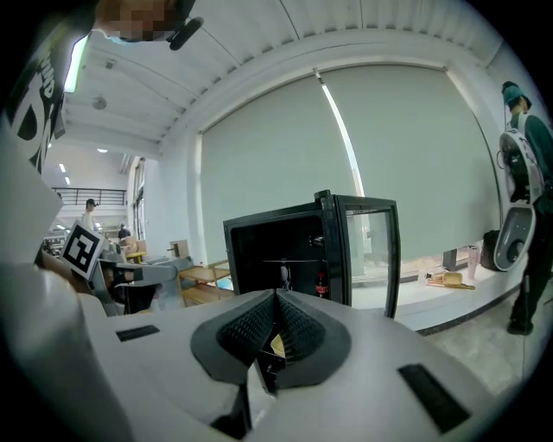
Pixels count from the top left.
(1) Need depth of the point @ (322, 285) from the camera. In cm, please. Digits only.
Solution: 55.6
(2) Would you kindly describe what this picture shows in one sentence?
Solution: A wide-angle view from above a gripper shows a black cabinet with its door open in a bright room with large pale blinds and a few people around.
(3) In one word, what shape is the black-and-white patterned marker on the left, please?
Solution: Square
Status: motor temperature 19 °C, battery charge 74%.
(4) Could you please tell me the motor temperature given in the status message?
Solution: 19 °C
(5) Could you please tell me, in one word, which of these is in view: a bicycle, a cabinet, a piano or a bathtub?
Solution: Cabinet
